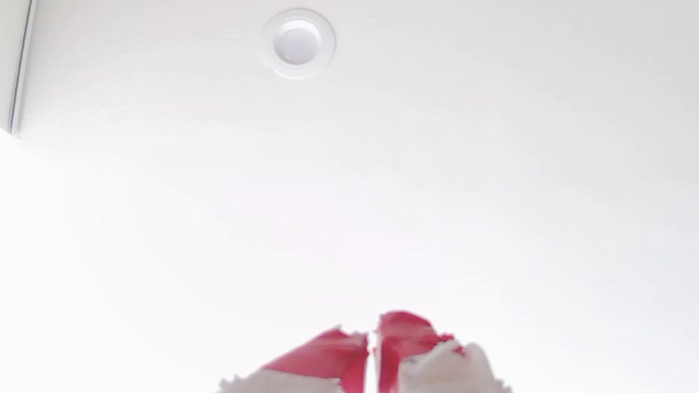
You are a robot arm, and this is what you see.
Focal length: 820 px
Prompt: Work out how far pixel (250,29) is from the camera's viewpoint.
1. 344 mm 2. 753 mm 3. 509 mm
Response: 1

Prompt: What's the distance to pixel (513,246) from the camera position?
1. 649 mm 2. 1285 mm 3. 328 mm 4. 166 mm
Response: 3

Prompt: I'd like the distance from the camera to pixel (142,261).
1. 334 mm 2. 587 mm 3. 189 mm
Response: 1

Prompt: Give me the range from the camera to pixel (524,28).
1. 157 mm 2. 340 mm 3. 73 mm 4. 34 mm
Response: 2

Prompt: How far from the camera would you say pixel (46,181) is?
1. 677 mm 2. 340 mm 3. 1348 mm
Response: 2

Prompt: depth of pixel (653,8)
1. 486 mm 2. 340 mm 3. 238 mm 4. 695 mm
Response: 2

